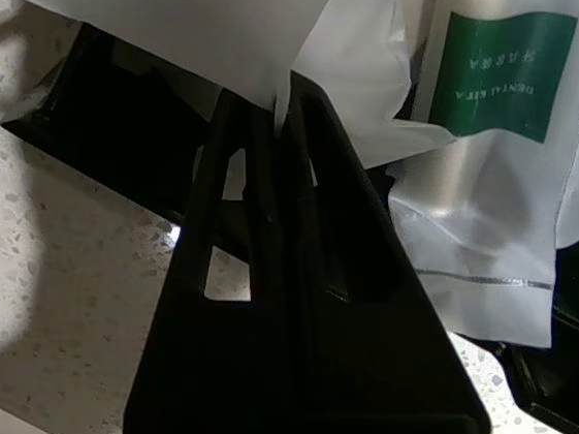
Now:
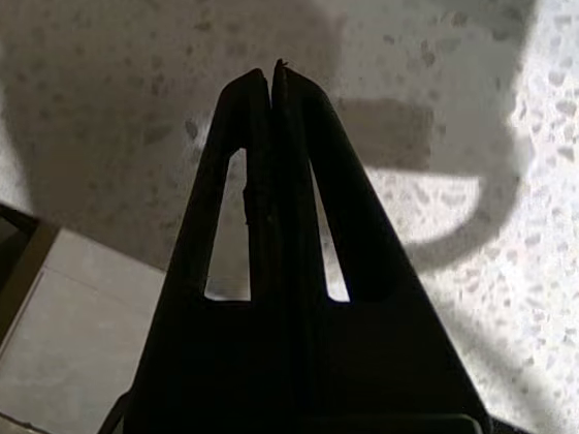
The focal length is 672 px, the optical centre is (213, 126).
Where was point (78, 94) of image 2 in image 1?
[102, 364]
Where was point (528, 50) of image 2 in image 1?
hidden
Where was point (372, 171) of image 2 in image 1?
hidden
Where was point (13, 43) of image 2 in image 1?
[60, 329]
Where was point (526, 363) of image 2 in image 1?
out of view
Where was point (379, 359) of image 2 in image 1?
on the gripper
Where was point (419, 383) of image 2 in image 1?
on the gripper
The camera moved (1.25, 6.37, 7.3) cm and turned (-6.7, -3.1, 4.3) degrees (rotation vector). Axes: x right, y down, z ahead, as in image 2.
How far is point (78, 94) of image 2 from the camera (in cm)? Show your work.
In image 1: (102, 364)
Lens distortion: small
Corrected for the turn = (102, 364) rotated by (6.7, 3.1, -4.3) degrees = (157, 283)
Disparity in y = 283 - 94 = 189 px
Pixels from centre = 283 - 126 = 157 px
Depth = (focal length · move down - pixels from centre · move ahead) / disparity = (672 · 6.37 - 157 · 7.3) / 189 = (4280.64 - 1146.1) / 189 = 3134.54 / 189 = 16.6 cm
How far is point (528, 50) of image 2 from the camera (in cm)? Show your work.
In image 1: hidden, so can't triangulate
Estimated depth ≈ 14.2 cm
